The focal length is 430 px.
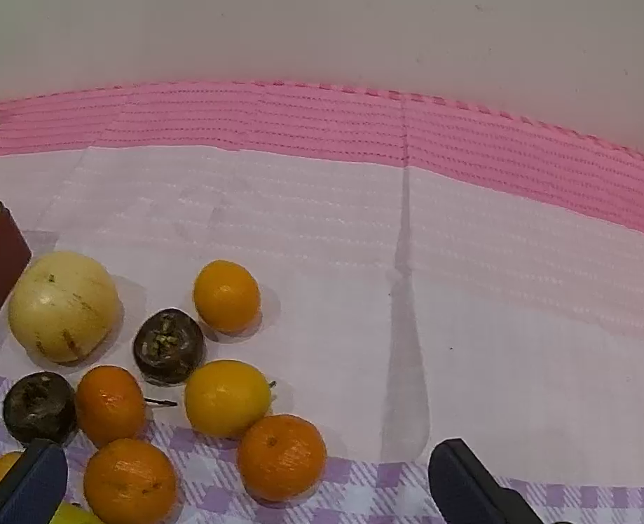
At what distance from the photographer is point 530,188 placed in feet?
1.209

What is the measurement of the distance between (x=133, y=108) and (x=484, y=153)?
369mm

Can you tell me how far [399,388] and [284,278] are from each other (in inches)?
3.88

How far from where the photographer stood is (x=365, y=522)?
0.171 meters

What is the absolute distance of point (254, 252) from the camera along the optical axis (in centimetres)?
28.2

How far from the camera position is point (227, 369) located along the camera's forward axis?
0.188 meters

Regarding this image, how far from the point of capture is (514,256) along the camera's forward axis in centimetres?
29.9

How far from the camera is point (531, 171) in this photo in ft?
1.262

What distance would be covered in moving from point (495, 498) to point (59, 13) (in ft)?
1.956

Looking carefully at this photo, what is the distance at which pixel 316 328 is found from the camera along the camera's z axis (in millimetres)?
244

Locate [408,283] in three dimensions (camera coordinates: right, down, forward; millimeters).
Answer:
(55, 13, 271)

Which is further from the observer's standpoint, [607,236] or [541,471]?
[607,236]

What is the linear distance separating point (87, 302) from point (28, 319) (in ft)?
0.114

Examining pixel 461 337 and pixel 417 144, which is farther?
pixel 417 144

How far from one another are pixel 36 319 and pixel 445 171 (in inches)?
13.01

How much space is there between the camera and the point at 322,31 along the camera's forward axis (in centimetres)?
42.2

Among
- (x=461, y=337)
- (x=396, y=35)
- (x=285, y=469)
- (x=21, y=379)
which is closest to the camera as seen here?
(x=285, y=469)

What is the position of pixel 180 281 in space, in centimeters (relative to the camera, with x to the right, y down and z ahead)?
(-8.9, 1.2, 26.2)

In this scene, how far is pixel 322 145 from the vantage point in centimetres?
38.1

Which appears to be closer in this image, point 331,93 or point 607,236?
point 607,236

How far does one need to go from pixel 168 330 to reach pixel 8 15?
0.519 metres

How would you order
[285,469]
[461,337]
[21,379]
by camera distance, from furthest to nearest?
1. [461,337]
2. [21,379]
3. [285,469]

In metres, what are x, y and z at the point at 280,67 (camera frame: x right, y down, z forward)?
(-0.039, -0.221, 0.456)
